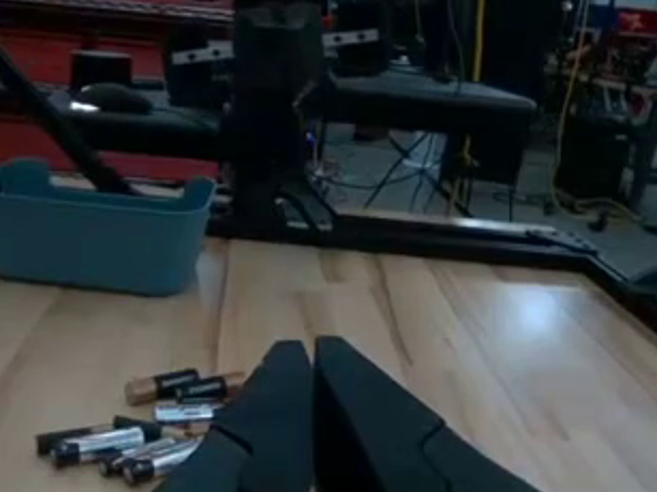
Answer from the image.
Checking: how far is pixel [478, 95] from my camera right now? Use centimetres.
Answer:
About 109.1cm
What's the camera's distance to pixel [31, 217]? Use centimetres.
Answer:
About 53.2cm
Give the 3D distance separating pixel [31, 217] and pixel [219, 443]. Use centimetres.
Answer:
About 51.7cm
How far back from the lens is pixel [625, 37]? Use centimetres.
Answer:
About 470.3cm
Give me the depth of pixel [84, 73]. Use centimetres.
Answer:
About 109.9cm
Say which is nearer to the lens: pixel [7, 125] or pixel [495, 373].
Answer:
Pixel [495, 373]
